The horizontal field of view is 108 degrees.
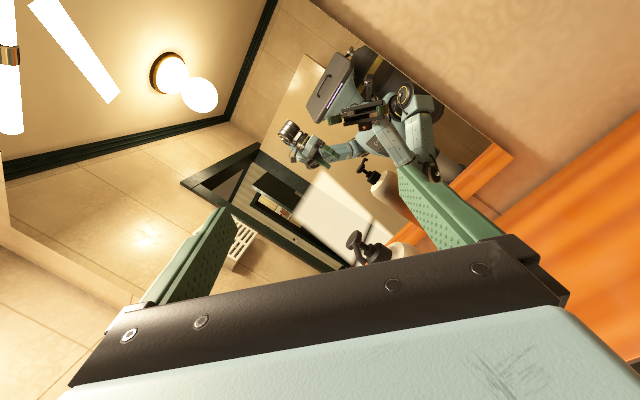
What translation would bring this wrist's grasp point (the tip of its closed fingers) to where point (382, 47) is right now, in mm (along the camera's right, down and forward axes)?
(87, -200, 152)

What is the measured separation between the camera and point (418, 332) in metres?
0.046

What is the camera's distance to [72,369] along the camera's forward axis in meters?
0.589

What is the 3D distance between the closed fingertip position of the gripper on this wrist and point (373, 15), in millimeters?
280

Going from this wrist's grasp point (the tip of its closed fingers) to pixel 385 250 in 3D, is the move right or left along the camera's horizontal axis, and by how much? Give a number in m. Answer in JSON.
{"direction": "right", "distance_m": 0.079}

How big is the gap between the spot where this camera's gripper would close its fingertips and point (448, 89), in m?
0.281

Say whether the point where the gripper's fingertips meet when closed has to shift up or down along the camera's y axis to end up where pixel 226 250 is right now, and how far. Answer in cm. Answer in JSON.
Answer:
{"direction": "down", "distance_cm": 3.0}

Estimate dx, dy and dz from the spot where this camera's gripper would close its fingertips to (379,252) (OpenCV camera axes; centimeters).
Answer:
(7.2, 5.9, 10.9)

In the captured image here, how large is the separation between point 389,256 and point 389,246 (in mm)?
27

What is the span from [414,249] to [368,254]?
0.171 ft

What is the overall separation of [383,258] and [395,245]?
2.8 centimetres

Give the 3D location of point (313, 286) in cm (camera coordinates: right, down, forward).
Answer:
(-0.2, 2.3, 6.2)

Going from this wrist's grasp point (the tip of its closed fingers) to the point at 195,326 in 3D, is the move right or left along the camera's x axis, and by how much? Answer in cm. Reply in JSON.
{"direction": "left", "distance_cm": 2.8}

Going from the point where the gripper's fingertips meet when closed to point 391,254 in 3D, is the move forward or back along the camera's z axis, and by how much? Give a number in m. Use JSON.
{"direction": "forward", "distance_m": 0.114}

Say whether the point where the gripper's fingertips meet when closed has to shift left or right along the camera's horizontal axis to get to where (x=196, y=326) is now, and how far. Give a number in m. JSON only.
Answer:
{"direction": "left", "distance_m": 0.027}

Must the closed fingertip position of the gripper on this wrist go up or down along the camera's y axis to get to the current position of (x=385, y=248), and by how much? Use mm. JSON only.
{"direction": "down", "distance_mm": 56}

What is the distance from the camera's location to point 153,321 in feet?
0.213

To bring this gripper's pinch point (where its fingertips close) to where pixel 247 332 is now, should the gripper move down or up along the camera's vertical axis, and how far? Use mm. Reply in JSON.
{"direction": "down", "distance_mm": 31}

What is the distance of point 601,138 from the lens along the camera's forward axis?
1.000 ft

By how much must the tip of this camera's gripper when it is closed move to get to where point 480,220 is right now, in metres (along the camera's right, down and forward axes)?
(0.064, 0.007, -0.066)
